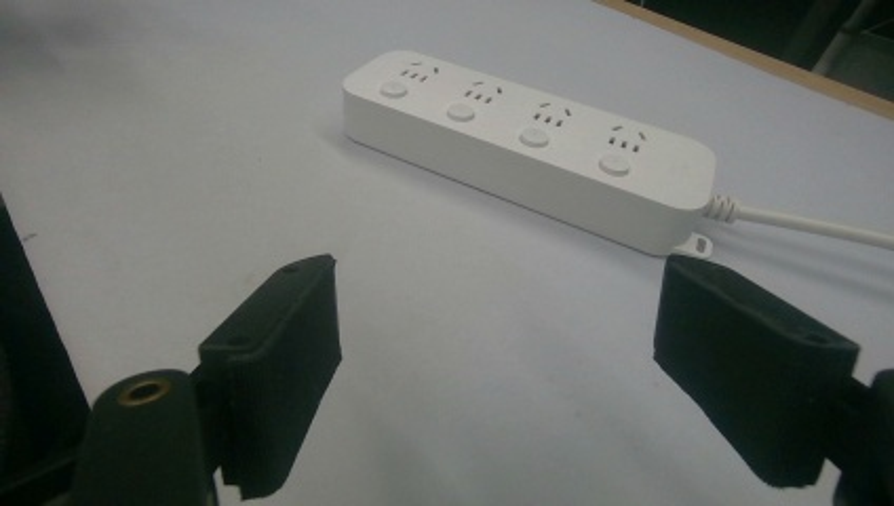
Operator: If you had to point to where the power strip is, would you point left or right of centre?
Robot: right
Operator: Is the power strip lost if only the left half of the frame is kept?
Robot: yes
